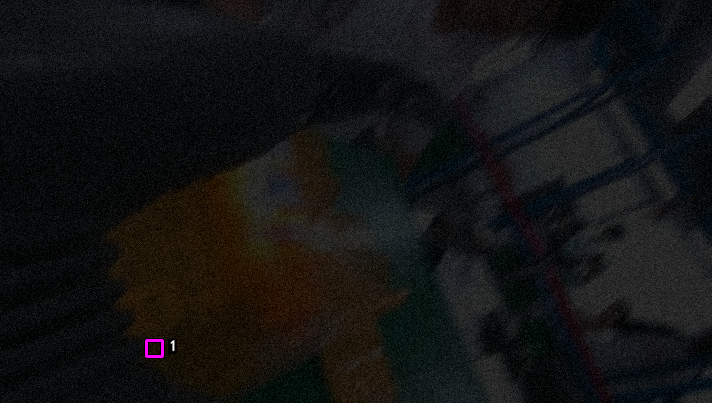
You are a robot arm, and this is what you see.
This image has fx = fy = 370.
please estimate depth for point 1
239 mm

